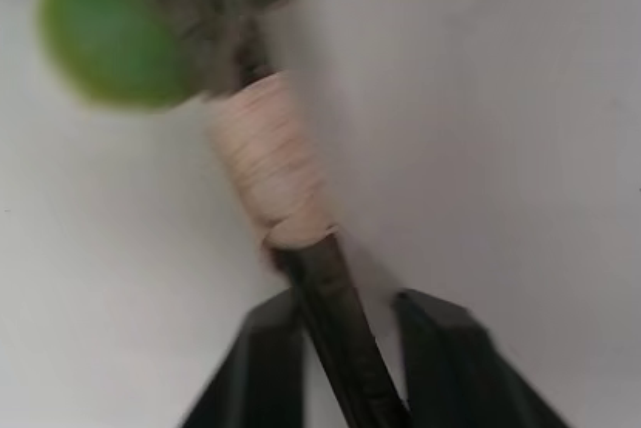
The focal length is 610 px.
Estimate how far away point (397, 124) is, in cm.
10.6
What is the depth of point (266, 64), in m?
0.089
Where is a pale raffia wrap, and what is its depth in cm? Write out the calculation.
Pixel: (263, 147)
Edge pixels: (241, 92), (303, 246)
Span in pixels = sqrt((303 - 241)^2 + (246 - 92)^2) = 166 px
Physical span: about 2.4 cm
Depth = focal length * physical span / span in pixels = 610 * 2.4 / 166 = 8.8 cm
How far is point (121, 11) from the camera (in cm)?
9.7
